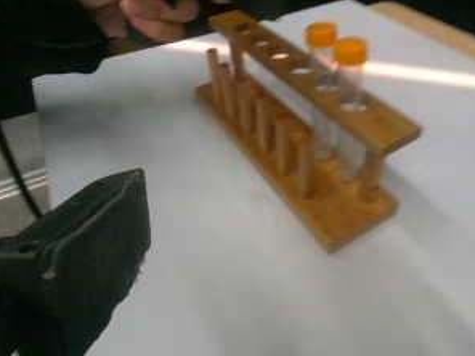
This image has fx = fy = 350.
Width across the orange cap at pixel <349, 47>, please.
about 1.8 cm
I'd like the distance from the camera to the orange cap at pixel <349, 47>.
about 20.8 cm
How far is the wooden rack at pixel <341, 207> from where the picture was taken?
about 26.0 cm
